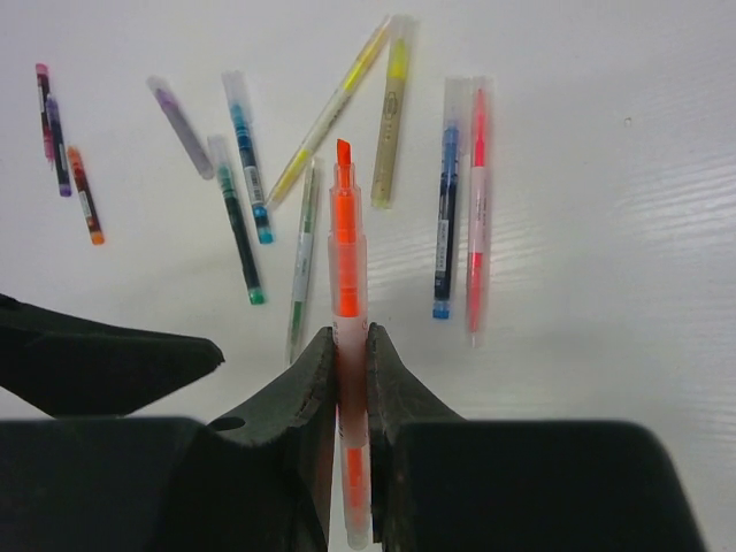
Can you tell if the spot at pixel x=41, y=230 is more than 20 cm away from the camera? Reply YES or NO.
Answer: YES.
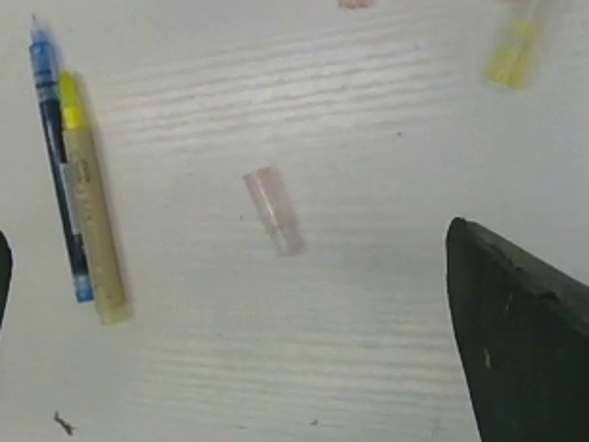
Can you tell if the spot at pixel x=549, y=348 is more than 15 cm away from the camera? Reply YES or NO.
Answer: NO.
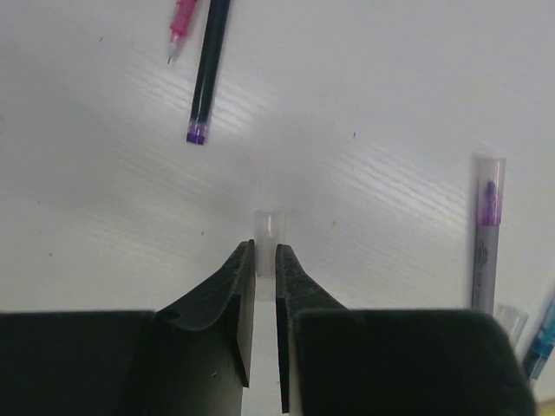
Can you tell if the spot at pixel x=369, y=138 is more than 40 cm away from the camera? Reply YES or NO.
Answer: NO.
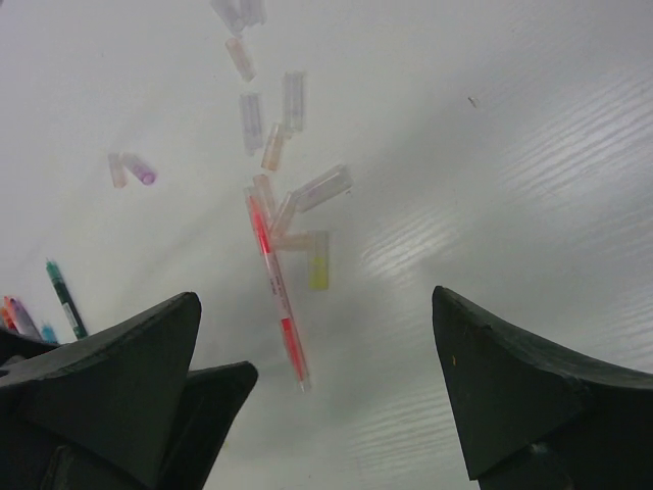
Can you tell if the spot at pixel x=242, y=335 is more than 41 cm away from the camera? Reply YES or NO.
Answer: NO.
